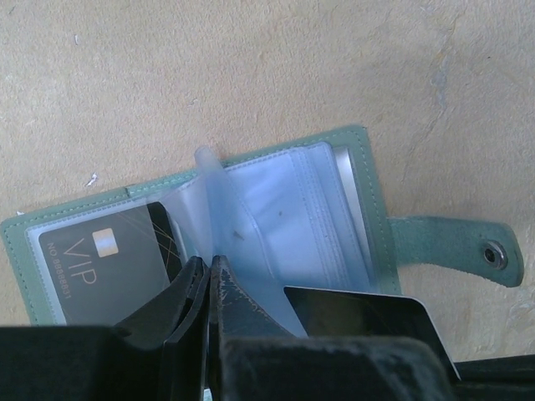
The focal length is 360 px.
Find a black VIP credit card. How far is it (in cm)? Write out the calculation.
Position in the image: (112, 255)
Opposite edges: (54, 285), (178, 250)
Apparent size = sqrt((178 - 54)**2 + (285 - 250)**2) = 129 px
Physical size ~ 5.8 cm
Distance from the camera = focal length * physical size / apparent size = 360 * 5.8 / 129 = 16.2 cm
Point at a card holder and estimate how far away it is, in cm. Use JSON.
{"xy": [279, 208], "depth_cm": 14.9}
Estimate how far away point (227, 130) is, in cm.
15.1
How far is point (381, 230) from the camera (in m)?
0.151
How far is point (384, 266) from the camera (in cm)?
15.2
